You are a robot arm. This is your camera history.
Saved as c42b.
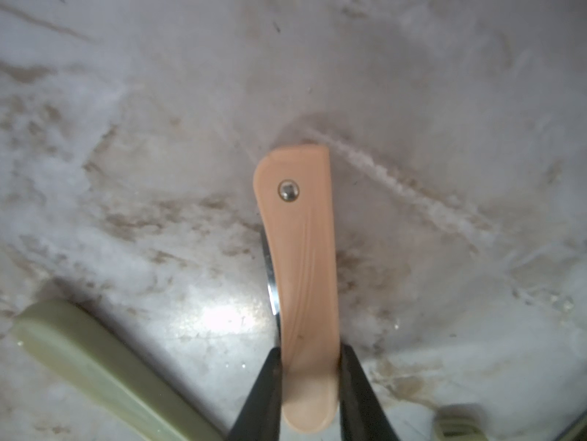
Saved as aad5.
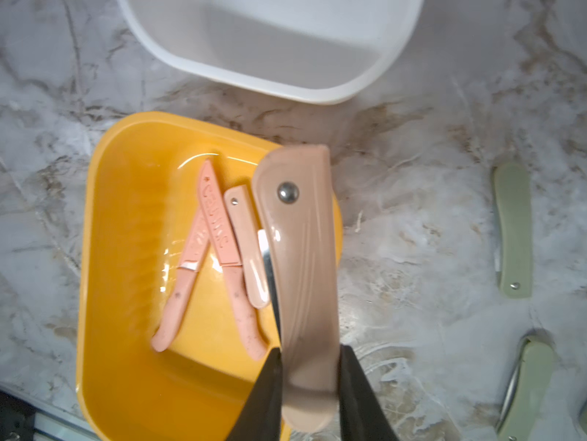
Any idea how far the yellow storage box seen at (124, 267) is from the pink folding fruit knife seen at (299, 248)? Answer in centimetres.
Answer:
19.3 cm
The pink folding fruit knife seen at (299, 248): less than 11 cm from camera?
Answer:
Yes
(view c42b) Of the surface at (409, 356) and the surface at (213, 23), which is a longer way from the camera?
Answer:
The surface at (409, 356)
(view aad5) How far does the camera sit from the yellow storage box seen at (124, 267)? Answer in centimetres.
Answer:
20.8 cm
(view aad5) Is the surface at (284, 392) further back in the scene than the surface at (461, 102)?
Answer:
No
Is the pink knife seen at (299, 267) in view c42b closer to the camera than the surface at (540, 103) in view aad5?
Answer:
Yes
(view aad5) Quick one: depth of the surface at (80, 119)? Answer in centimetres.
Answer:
23.8 cm
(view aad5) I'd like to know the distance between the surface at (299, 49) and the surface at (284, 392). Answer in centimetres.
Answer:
20.2 cm
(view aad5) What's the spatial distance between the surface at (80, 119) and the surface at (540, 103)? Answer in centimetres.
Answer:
37.4 cm
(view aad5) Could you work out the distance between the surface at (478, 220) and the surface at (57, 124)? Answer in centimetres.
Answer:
37.5 cm
